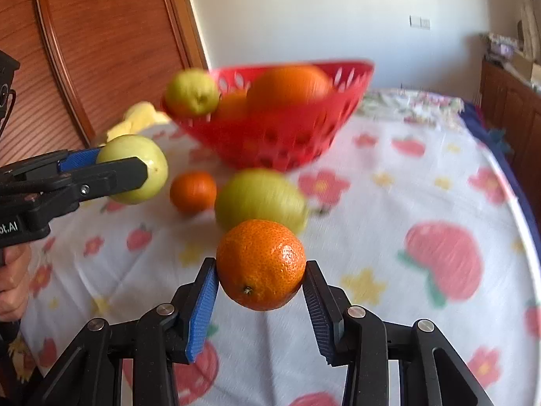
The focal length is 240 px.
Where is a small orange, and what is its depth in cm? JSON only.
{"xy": [260, 257], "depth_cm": 10.0}
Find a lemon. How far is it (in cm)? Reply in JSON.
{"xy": [256, 194], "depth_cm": 17.2}
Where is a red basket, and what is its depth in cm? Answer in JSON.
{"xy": [284, 139], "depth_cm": 19.4}
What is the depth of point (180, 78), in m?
0.22
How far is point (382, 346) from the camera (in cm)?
5.6
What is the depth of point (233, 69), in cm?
33.5
